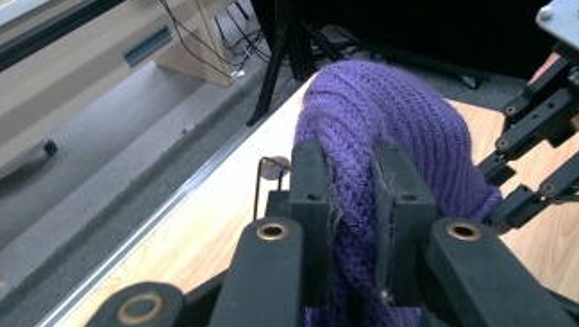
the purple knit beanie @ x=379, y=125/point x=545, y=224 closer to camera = The purple knit beanie @ x=379, y=125
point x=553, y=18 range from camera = 7.8in
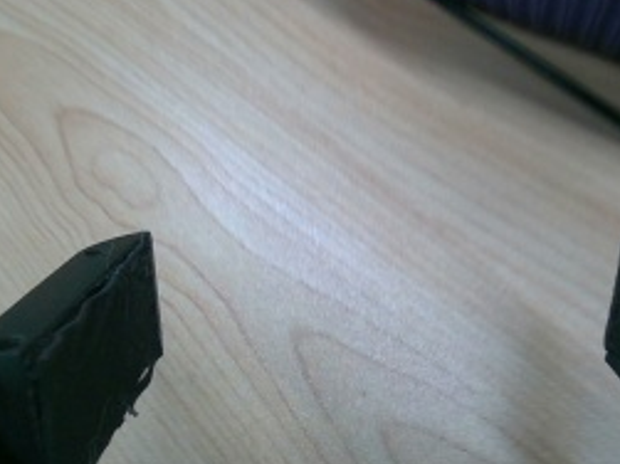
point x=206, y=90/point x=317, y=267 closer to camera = Point x=317, y=267
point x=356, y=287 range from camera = 5.2in
